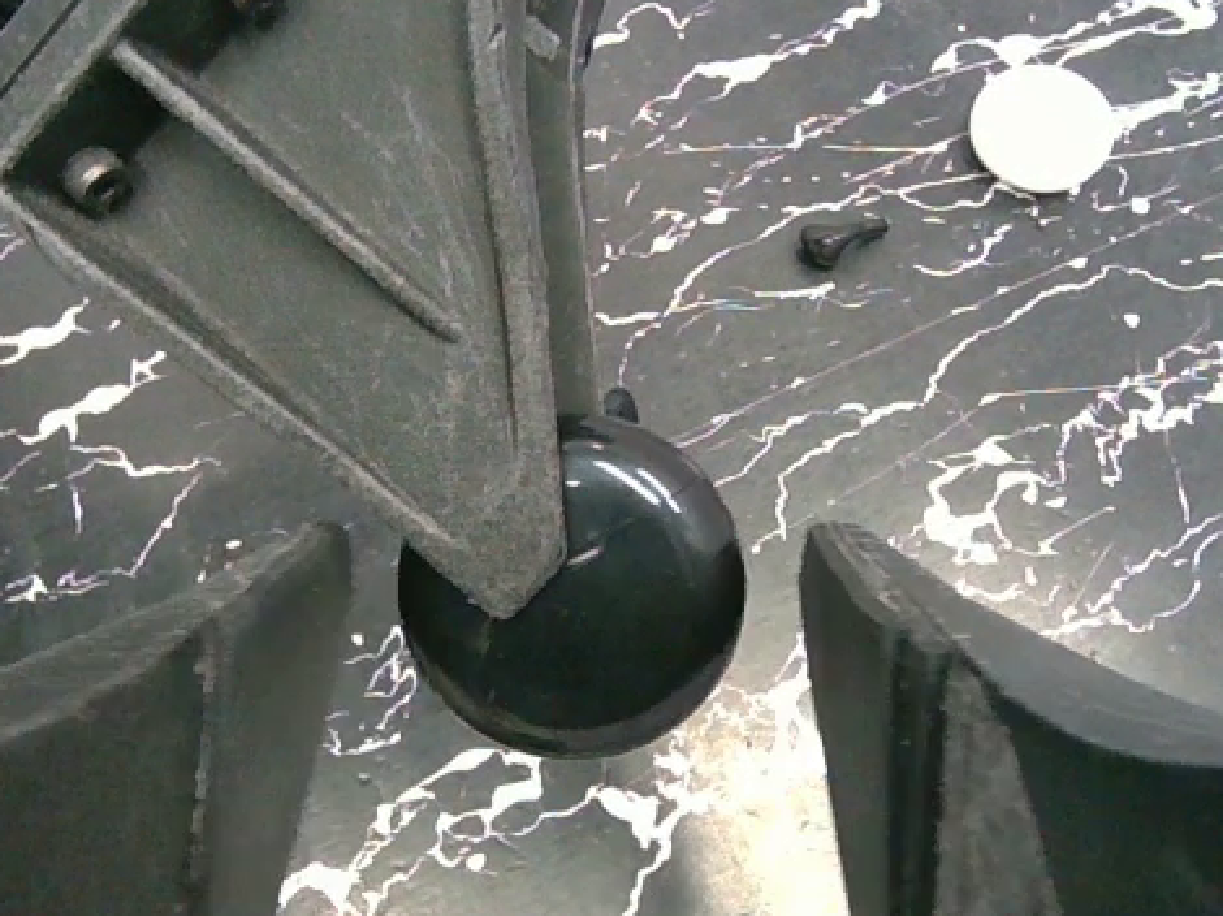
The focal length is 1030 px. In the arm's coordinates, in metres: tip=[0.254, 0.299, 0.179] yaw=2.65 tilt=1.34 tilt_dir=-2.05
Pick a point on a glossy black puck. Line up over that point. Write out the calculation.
Glossy black puck: pixel (578, 618)
Where the gripper would land: (576, 538)
Error right in the image ≈ 0.001 m
Error up in the image ≈ -0.014 m
Image right, in the arm's axes = (cos(yaw), sin(yaw)) = (cos(2.65), sin(2.65)) = (-0.882, 0.472)
Image up, in the arm's axes = (-sin(yaw), cos(yaw)) = (-0.472, -0.882)
Move = error right * image right + error up * image up = 0.001 * (-0.882, 0.472) + (-0.014) * (-0.472, -0.882) = (0.006, 0.013) m
Goal = tip + move = (0.254, 0.299) + (0.006, 0.013) = (0.260, 0.312) m
Length of the move = sqrt(0.006^2 + 0.013^2) = 0.014 m
Lined up already (within 0.02 m)? 0.014 < 0.02, so yes
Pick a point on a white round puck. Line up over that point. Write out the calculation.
White round puck: pixel (1042, 126)
Where the gripper would land: (576, 538)
Error right in the image ≈ 0.158 m
Error up in the image ≈ 0.206 m
Image right, in the arm's axes = (cos(yaw), sin(yaw)) = (cos(2.65), sin(2.65)) = (-0.882, 0.472)
Image up, in the arm's axes = (-sin(yaw), cos(yaw)) = (-0.472, -0.882)
Move = error right * image right + error up * image up = 0.158 * (-0.882, 0.472) + 0.206 * (-0.472, -0.882) = (-0.237, -0.107) m
Goal = tip + move = (0.254, 0.299) + (-0.237, -0.107) = (0.017, 0.192) m
Length of the move = sqrt((-0.237)^2 + (-0.107)^2) = 0.260 m
Lined up already (within 0.02 m)? 0.260 >= 0.02, so no
